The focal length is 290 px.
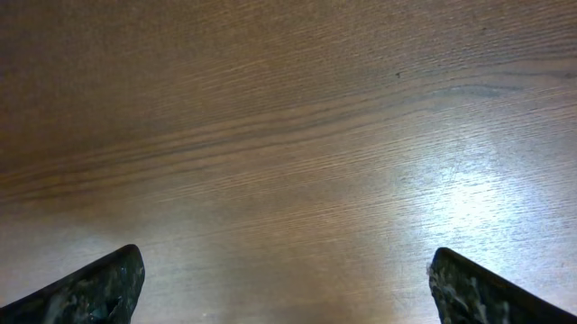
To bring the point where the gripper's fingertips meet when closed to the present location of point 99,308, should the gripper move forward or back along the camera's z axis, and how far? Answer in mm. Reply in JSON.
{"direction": "back", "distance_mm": 18}

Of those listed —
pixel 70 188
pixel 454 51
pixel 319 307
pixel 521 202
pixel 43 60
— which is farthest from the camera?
pixel 319 307

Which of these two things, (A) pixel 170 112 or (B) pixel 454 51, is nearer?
(B) pixel 454 51

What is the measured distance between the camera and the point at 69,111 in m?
0.24

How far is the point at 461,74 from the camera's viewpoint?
8.47 inches

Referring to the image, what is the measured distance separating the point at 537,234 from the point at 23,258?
51.9 centimetres

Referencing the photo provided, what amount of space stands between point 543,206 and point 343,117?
0.20 metres

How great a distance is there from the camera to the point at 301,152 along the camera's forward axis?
24.7 cm

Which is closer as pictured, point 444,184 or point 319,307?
point 444,184

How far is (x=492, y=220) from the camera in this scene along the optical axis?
0.26 m

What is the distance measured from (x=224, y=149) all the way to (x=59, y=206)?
0.18m

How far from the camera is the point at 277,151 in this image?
0.814 ft

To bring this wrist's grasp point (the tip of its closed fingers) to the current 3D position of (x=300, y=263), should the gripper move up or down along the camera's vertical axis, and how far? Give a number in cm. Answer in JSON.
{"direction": "down", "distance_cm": 6.8}

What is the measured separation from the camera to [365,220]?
0.27 meters

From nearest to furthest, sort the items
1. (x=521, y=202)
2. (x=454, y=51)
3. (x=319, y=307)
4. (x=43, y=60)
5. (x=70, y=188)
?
(x=454, y=51)
(x=43, y=60)
(x=521, y=202)
(x=70, y=188)
(x=319, y=307)

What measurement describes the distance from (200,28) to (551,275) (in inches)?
15.31

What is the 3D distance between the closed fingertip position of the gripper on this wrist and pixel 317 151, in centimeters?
15.9

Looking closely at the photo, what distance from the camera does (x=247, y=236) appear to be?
285 mm

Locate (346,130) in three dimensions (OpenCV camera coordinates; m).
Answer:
(0.049, -0.025, 0.237)

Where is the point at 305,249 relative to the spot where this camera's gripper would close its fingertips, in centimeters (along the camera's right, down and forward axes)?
(1.9, 5.2, 19.2)

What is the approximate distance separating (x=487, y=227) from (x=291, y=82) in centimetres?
22.0

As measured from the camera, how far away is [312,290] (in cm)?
30.7

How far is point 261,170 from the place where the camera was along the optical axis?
0.840 ft

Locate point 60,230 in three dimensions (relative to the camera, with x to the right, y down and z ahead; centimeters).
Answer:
(-23.1, 7.2, 29.7)

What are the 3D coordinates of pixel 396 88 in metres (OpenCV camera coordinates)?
(0.084, -0.055, 0.222)

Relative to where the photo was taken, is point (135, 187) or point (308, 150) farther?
point (135, 187)

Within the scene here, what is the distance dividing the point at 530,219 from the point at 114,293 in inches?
12.64
